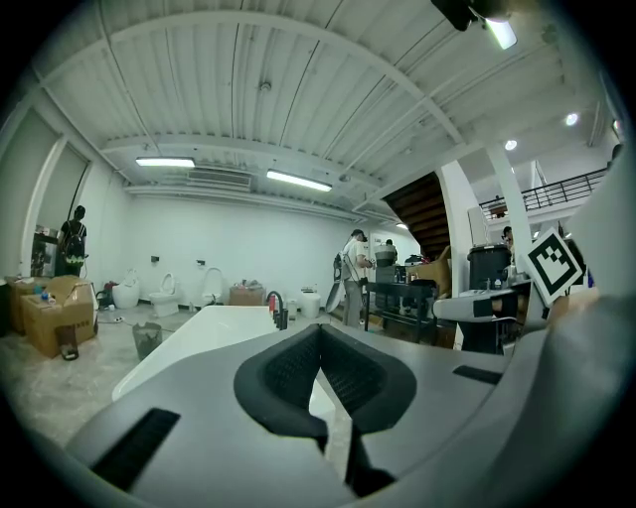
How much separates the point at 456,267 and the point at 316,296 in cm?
347.7

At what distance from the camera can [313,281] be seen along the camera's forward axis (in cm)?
500.5

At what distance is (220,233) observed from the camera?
13.204ft

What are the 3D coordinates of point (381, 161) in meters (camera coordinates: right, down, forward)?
(1.485, -2.097, 3.131)

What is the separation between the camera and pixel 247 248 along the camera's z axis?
4306mm

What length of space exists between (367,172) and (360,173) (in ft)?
0.771

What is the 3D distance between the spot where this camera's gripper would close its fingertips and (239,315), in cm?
228.3

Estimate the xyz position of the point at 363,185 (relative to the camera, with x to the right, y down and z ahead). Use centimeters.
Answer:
(131.9, -190.1, 415.1)

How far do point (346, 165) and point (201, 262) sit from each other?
15.517 feet

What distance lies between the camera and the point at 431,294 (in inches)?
87.09

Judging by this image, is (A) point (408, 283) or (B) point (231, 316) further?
(A) point (408, 283)

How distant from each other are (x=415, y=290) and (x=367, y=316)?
126.2 cm

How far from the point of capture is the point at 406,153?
2.651 metres

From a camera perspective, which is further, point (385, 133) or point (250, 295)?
point (250, 295)

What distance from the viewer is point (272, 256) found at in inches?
180.10

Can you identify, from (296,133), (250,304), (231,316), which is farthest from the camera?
(250,304)

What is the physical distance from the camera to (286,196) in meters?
4.998

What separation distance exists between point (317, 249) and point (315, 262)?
17.92 inches

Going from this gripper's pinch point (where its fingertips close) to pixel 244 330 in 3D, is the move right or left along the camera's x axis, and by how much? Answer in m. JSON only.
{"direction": "left", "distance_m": 1.044}

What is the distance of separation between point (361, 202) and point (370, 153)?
1.933 metres

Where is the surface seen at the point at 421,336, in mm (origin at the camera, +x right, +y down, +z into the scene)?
(1999, 1699, 2341)

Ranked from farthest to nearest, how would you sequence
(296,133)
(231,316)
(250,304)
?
1. (250,304)
2. (296,133)
3. (231,316)

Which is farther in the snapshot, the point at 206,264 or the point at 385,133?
the point at 206,264

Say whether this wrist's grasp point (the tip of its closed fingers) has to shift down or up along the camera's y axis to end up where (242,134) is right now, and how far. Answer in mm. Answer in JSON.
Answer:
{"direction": "up", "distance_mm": 2345}

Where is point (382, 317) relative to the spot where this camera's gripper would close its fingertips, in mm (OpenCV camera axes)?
(1442, 1493, 3010)

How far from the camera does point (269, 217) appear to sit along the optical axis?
4682 mm

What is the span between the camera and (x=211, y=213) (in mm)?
3969
